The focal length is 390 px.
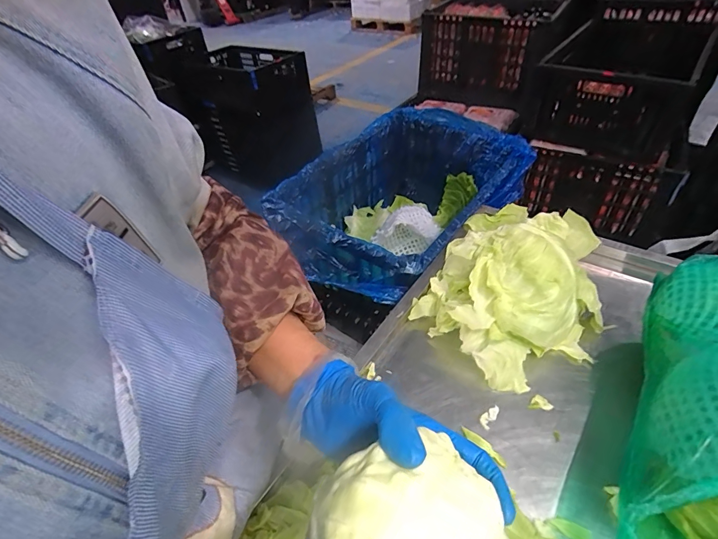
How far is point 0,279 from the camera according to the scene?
151mm

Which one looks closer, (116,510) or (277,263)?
(116,510)

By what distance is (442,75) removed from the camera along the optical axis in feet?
5.055

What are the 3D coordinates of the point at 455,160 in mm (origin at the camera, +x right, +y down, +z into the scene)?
(232, -261, 923)

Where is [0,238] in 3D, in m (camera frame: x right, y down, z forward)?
(-0.139, -0.012, 0.149)

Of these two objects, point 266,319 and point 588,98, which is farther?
point 588,98

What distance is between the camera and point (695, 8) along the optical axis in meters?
1.223

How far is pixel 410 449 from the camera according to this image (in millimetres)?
193

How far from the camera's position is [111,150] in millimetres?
204

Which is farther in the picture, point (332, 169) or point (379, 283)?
point (332, 169)

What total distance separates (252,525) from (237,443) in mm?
88

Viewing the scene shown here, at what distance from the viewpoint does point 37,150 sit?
0.166 metres

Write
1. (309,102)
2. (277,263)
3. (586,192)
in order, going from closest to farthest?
(277,263) → (586,192) → (309,102)

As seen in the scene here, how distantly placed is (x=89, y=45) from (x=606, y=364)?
0.573m

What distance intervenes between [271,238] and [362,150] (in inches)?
23.35

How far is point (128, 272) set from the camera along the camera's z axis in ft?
0.619

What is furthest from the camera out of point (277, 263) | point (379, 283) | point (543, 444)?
point (379, 283)

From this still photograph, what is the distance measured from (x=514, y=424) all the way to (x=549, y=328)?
0.115 m

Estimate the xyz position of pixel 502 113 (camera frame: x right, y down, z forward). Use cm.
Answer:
(52.8, -57.2, 141.7)

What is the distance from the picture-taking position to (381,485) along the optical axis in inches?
7.23

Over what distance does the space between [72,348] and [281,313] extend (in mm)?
144

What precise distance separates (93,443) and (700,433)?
387 mm

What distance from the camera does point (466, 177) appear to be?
89.0cm
